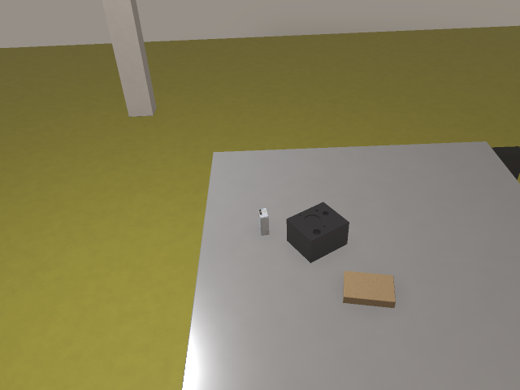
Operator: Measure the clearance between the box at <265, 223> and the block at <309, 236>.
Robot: 4.9 cm
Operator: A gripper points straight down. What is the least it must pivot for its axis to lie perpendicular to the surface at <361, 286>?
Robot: 0°
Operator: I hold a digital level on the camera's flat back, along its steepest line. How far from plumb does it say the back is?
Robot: 37°
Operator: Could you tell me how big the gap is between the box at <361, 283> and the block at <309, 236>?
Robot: 7.8 cm
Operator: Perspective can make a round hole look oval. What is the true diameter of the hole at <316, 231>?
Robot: 2.1 cm
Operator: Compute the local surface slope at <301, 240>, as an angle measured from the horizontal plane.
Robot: 90°
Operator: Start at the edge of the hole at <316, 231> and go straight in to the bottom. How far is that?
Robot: 1.2 cm
